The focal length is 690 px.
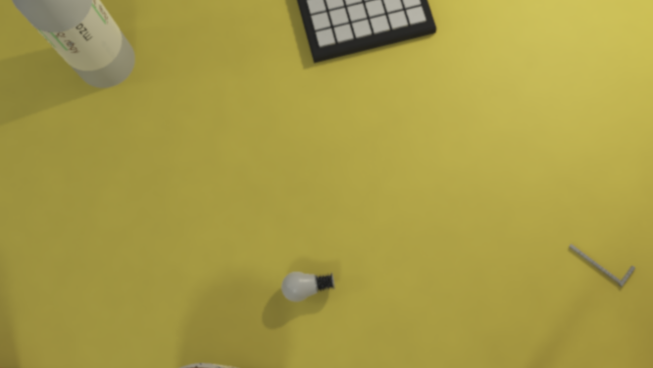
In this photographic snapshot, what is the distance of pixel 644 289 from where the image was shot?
24.80 inches

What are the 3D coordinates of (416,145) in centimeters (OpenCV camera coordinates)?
(8.9, -3.8, 68.1)

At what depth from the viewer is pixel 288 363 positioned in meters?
0.63

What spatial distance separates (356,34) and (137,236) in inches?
11.57

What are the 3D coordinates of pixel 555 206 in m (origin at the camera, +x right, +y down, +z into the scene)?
(0.221, 0.022, 0.657)

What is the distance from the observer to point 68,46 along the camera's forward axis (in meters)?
0.63

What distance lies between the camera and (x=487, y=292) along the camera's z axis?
637 millimetres

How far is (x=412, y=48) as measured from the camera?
0.71m

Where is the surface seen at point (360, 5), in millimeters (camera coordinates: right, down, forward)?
(35, -182, 709)

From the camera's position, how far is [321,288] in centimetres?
63.1

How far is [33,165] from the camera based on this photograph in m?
0.70

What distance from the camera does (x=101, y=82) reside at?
2.315 feet

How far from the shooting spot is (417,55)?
70.9 cm
